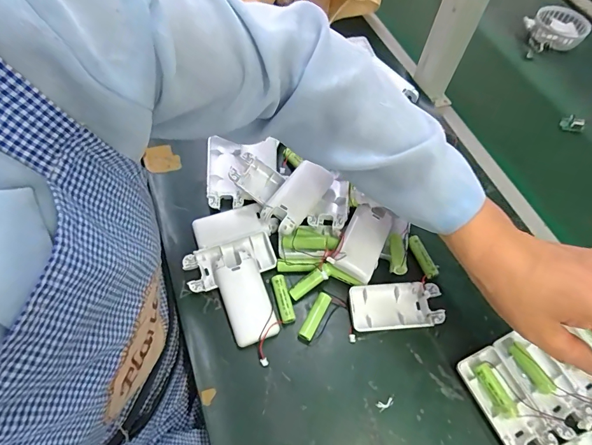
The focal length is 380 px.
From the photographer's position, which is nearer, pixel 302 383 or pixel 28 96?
pixel 28 96

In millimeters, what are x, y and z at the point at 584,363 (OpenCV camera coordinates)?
(208, 101, 271)

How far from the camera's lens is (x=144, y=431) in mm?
374

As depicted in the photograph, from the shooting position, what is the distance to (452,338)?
1.257ft

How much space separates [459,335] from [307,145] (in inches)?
9.82

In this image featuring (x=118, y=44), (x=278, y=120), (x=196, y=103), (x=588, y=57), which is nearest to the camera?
(x=118, y=44)

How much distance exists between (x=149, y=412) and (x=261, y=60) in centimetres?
33.9

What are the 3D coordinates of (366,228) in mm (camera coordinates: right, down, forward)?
(77, 7, 412)

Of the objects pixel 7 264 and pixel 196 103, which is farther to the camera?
pixel 196 103

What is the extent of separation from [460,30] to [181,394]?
1.788 ft

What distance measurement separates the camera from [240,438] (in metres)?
0.335

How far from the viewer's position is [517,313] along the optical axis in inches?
10.68

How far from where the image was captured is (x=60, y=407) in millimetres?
229

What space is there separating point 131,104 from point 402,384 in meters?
0.332

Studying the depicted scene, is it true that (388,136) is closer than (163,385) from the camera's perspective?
Yes

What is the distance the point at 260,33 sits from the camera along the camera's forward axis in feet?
0.844

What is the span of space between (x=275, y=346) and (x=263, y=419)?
0.214ft

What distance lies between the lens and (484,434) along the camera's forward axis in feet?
1.129

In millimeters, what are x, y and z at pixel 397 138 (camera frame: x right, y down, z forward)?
(78, -64, 288)

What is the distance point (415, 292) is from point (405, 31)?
24.68 inches

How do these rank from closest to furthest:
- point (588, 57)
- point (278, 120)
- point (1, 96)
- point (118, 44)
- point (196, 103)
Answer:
point (1, 96) < point (118, 44) < point (196, 103) < point (278, 120) < point (588, 57)

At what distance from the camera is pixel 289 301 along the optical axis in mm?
384

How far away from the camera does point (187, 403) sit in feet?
1.407
